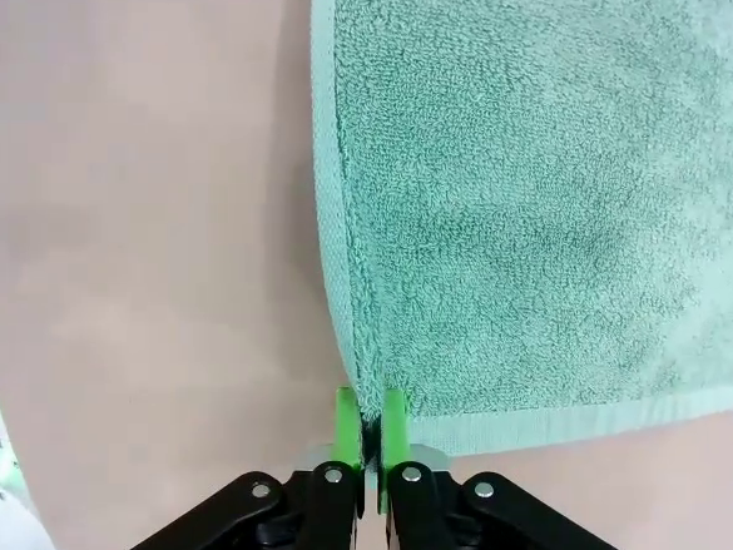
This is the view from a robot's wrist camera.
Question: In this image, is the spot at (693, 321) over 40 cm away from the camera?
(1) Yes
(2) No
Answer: (2)

